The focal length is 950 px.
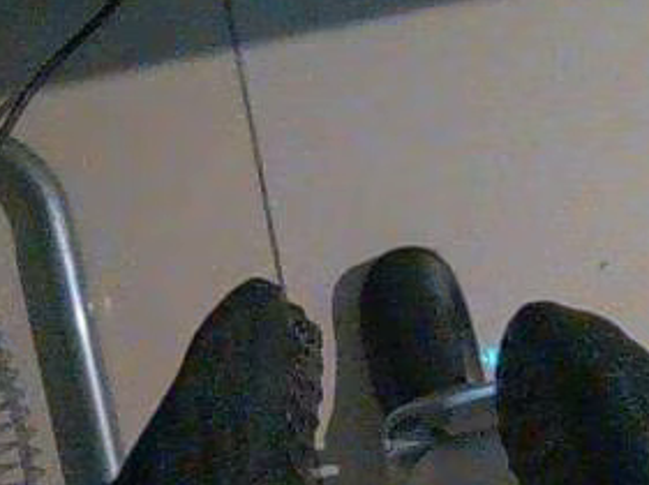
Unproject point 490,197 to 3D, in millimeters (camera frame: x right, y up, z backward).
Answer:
(108, 28, -609)

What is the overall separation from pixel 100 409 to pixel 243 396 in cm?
52.1

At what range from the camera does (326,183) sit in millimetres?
611

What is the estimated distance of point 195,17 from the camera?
614mm

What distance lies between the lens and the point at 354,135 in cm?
61.3

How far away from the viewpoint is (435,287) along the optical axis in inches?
22.52

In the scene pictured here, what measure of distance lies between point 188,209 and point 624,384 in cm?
54.5

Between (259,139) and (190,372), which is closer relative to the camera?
(190,372)

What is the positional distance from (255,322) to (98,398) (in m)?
0.513

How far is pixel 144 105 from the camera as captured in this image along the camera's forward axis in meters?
0.614

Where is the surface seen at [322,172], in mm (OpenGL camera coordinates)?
(-2, 45, -612)

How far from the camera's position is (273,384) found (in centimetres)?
8.3

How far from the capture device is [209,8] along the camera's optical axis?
614 millimetres

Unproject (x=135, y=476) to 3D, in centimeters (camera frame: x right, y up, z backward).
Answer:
(-1.5, -1.8, -7.1)

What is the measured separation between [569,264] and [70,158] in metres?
0.332

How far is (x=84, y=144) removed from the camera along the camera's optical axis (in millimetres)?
608

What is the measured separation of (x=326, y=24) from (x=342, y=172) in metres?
0.098

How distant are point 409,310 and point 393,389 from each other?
49 millimetres

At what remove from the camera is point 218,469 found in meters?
0.071

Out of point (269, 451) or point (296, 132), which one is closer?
point (269, 451)
